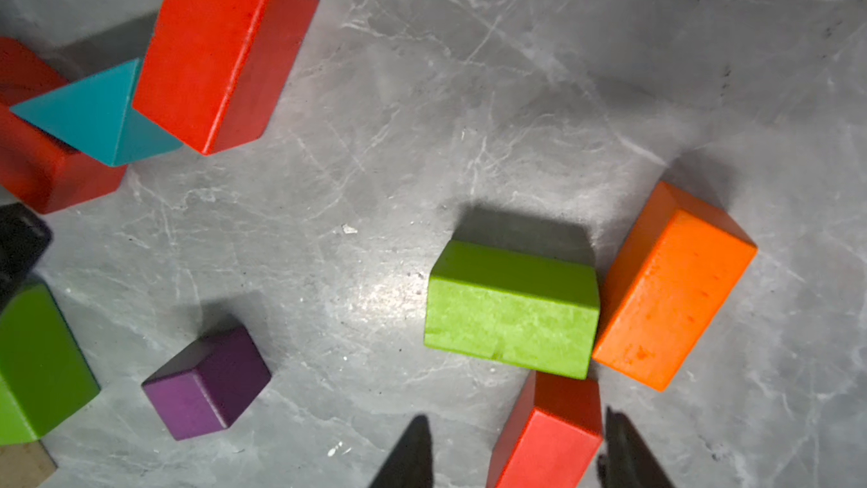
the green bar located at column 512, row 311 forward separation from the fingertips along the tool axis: 58 millimeters
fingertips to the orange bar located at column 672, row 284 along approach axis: 54 millimeters
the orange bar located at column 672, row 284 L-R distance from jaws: 57 millimeters right
